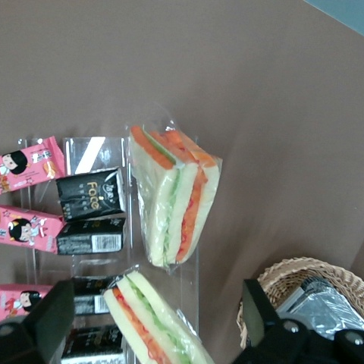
distance from fingertips to the sandwich at (174, 198), in m? A rough figure will do. Answer in a sentence.
Answer:
The sandwich at (174, 198) is 0.08 m away.
I need the distance from the fingertips to the foil pack at (327, 303). Give it in m. A rough figure will do. Tell me briefly.
Answer:
About 0.37 m from the foil pack at (327, 303).
